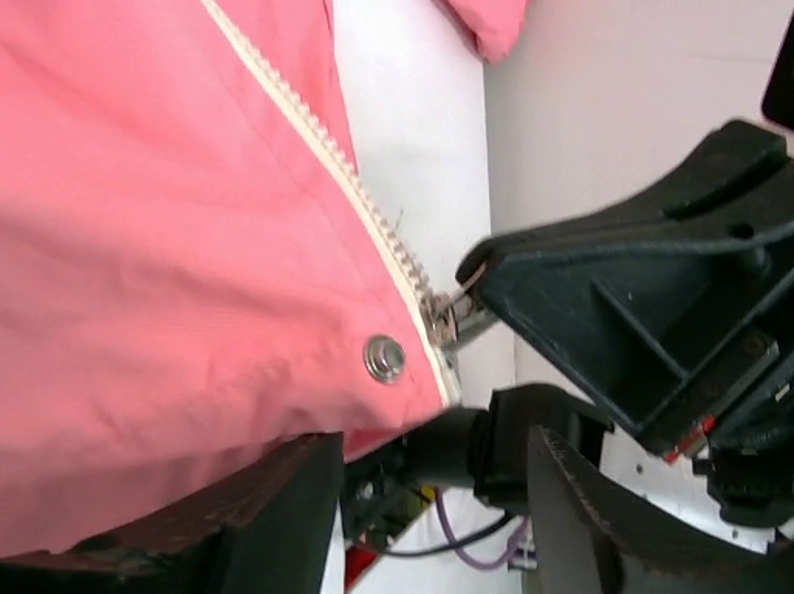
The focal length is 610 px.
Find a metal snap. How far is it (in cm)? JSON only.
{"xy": [384, 356], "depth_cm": 13.7}
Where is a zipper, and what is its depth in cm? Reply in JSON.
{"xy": [449, 322], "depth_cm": 14.7}
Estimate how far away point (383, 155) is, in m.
0.441
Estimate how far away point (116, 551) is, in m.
0.069
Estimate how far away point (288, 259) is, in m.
0.133
